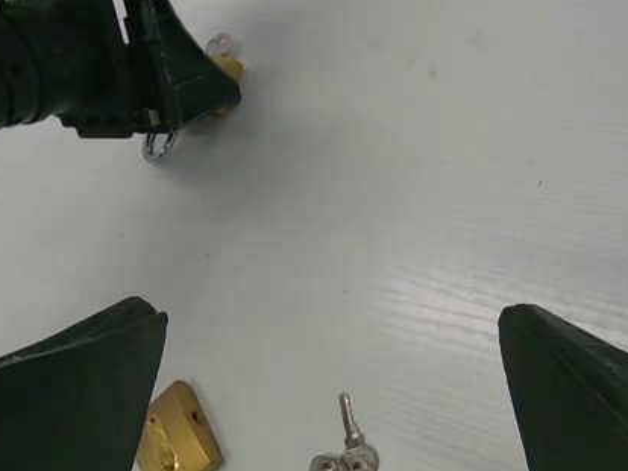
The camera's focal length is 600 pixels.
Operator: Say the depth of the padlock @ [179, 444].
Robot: About 341 millimetres.
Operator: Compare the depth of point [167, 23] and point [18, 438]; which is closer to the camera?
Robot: Point [18, 438].
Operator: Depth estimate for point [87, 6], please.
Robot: About 312 millimetres.
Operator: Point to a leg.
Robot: Not found.
